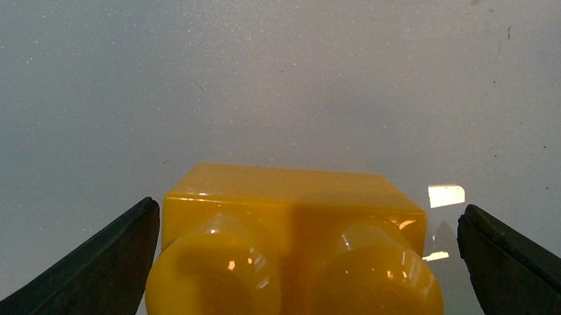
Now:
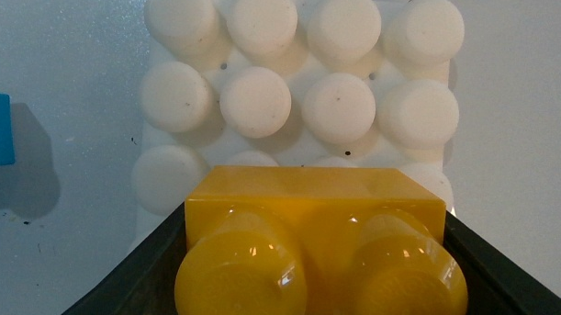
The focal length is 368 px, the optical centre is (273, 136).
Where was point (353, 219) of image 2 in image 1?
moved
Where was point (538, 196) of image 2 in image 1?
out of view
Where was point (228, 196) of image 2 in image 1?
moved
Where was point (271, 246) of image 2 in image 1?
moved
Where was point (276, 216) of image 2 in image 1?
moved
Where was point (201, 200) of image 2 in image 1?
moved
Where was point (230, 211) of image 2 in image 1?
moved
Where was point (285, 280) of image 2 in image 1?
moved
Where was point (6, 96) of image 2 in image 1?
out of view
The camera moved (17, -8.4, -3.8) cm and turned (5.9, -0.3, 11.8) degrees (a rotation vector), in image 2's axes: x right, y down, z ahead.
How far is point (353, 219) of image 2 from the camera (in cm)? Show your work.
In image 1: it moved, so can't triangulate
Depth: about 8.1 cm
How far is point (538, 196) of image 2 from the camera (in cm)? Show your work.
In image 1: out of view, so can't triangulate
Depth: about 15.6 cm
